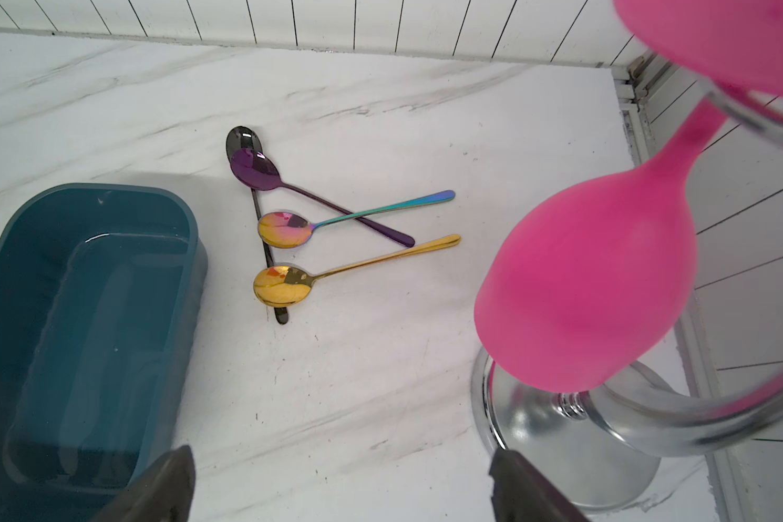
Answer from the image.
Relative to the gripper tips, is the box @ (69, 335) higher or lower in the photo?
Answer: The box @ (69, 335) is higher in the photo.
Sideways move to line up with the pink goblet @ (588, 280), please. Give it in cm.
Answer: About 9.9cm to the right, I think.
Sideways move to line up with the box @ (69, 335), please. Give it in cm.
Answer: About 25.3cm to the left, I think.
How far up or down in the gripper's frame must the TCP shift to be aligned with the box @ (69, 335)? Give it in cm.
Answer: Move 10.9cm down.
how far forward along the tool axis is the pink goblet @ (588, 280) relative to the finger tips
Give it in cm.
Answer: Estimated 6.3cm.
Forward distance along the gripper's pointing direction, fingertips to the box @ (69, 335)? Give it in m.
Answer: 0.201m ahead.
